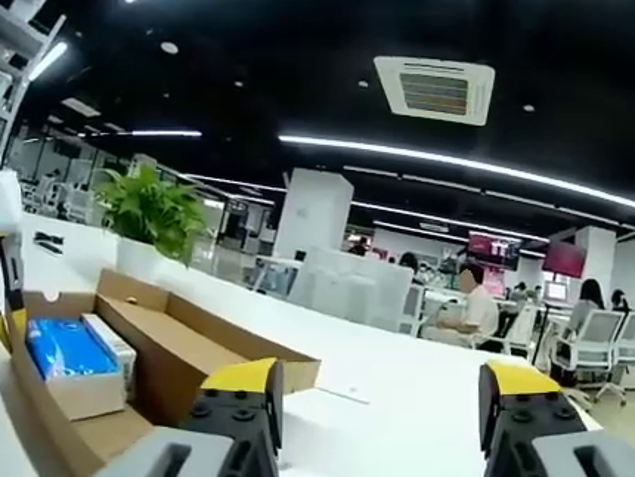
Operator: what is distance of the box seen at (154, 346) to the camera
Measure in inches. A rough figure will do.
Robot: The depth is 11 in.
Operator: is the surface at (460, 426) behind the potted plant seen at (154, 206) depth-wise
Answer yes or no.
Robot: No
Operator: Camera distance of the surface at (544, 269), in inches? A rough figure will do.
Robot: 102 in, roughly.
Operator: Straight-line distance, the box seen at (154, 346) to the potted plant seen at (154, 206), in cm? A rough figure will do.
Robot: Approximately 57 cm.
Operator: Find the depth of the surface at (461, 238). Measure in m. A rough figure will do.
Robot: Maybe 4.16 m.
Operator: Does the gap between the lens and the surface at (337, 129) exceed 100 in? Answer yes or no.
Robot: Yes
